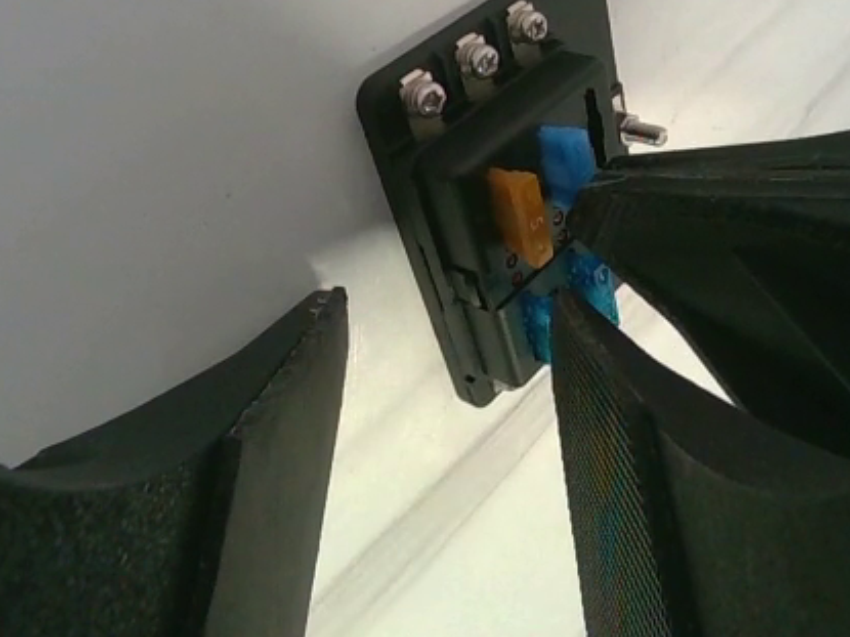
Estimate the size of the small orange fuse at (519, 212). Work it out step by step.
True size ≈ 1.8 cm
Edges: (511, 171), (529, 263)
Size in the image = √((529 − 511)² + (263 − 171)²) = 94 px
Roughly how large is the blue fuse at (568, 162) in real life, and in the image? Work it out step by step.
True size ≈ 1.5 cm
Edges: (565, 128), (572, 205)
Size in the image = √((572 − 565)² + (205 − 128)²) = 77 px
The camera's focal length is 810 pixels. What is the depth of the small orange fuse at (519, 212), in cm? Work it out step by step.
Distance from the camera = focal length × true size / size in the image = 810 × 1.8 / 94 = 15.5 cm
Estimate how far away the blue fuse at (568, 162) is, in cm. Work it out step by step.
Distance from the camera = focal length × true size / size in the image = 810 × 1.5 / 77 = 15.8 cm
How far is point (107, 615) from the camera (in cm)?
5.7
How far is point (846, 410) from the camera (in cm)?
12.5
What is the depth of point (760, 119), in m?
0.269
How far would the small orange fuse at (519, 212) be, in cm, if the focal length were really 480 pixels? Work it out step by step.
Distance from the camera = focal length × true size / size in the image = 480 × 1.8 / 94 = 9.2 cm
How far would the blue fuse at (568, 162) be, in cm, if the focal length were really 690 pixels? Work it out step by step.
Distance from the camera = focal length × true size / size in the image = 690 × 1.5 / 77 = 13.4 cm
